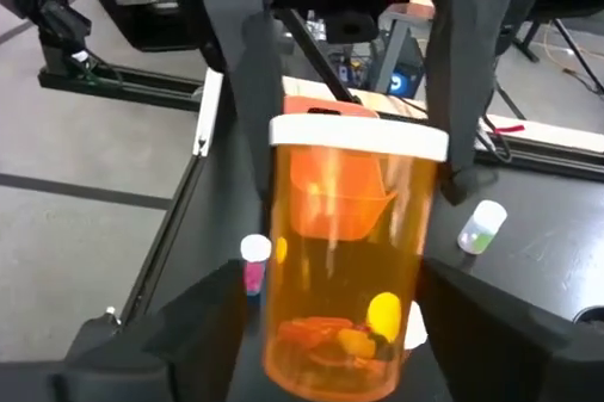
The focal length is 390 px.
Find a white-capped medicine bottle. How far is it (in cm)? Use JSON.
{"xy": [488, 216], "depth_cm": 43.8}
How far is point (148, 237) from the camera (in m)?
1.494
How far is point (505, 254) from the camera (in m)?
0.480
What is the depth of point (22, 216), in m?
1.464
